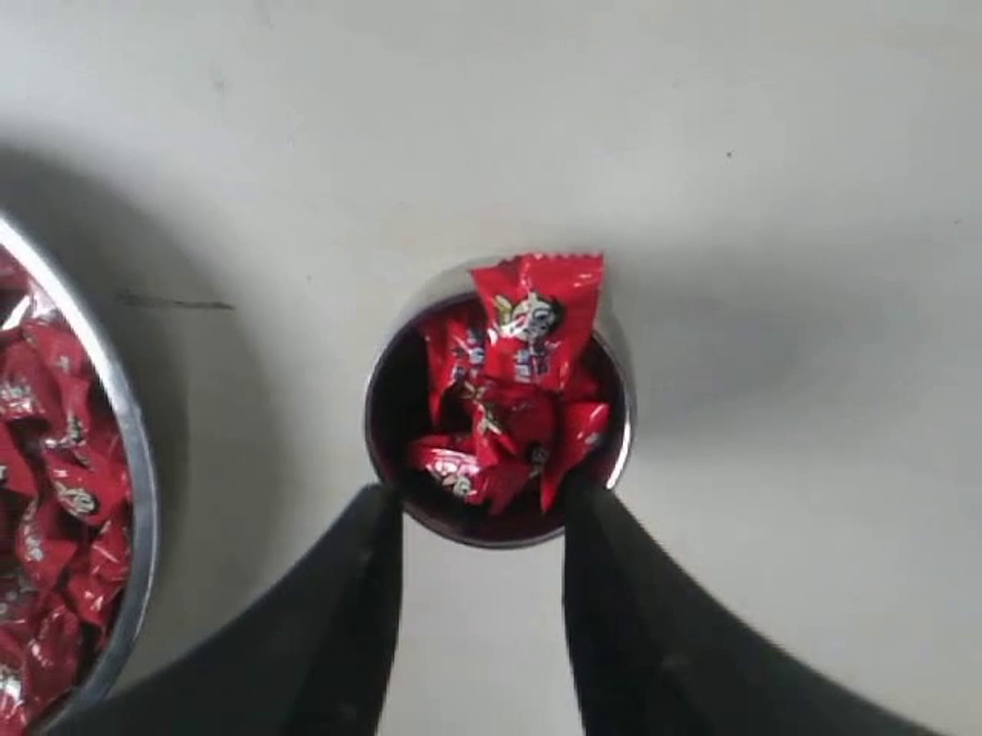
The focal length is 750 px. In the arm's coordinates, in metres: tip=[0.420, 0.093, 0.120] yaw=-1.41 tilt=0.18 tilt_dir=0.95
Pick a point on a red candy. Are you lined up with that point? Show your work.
Red candy: pixel (540, 299)
Where the gripper would land: (515, 411)
Error right in the picture ~ 0.006 m
Error up in the picture ~ 0.028 m
Picture right, in the arm's axes = (cos(yaw), sin(yaw)) = (cos(-1.41), sin(-1.41)) = (0.160, -0.987)
Picture up, in the arm's axes = (-sin(yaw), cos(yaw)) = (0.987, 0.160)
Move = error right * picture right + error up * picture up = 0.006 * (0.160, -0.987) + 0.028 * (0.987, 0.160) = (0.029, -0.001) m
New position = tip + move = (0.420, 0.093) + (0.029, -0.001) = (0.449, 0.092) m
Distance to move = sqrt(0.029**2 + (-0.001)**2) = 0.029 m
Lined up (within 0.02 m)? 0.029 >= 0.02, so no
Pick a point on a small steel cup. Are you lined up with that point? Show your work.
Small steel cup: pixel (396, 410)
Where the gripper would land: (515, 411)
Error right in the picture ~ -0.031 m
Error up in the picture ~ -0.005 m
Picture right, in the arm's axes = (cos(yaw), sin(yaw)) = (cos(-1.41), sin(-1.41)) = (0.160, -0.987)
Picture up, in the arm's axes = (-sin(yaw), cos(yaw)) = (0.987, 0.160)
Move = error right * picture right + error up * picture up = -0.031 * (0.160, -0.987) + (-0.005) * (0.987, 0.160) = (-0.010, 0.030) m
New position = tip + move = (0.420, 0.093) + (-0.010, 0.030) = (0.410, 0.123) m
Distance to move = sqrt((-0.010)**2 + 0.030**2) = 0.032 m
Lined up (within 0.02 m)? 0.032 >= 0.02, so no
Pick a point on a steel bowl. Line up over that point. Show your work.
Steel bowl: pixel (39, 264)
Where the gripper would land: (515, 411)
Error right in the picture ~ -0.147 m
Error up in the picture ~ 0.023 m
Picture right, in the arm's axes = (cos(yaw), sin(yaw)) = (cos(-1.41), sin(-1.41)) = (0.160, -0.987)
Picture up, in the arm's axes = (-sin(yaw), cos(yaw)) = (0.987, 0.160)
Move = error right * picture right + error up * picture up = -0.147 * (0.160, -0.987) + 0.023 * (0.987, 0.160) = (-0.001, 0.149) m
New position = tip + move = (0.420, 0.093) + (-0.001, 0.149) = (0.419, 0.242) m
Distance to move = sqrt((-0.001)**2 + 0.149**2) = 0.149 m
Lined up already (within 0.02 m)? 0.149 >= 0.02, so no
